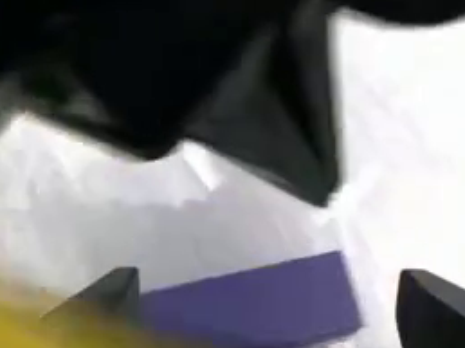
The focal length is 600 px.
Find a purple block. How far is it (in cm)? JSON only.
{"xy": [253, 302], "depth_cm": 19.1}
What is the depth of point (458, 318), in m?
0.084
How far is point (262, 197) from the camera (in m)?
0.205
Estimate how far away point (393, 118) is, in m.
0.213
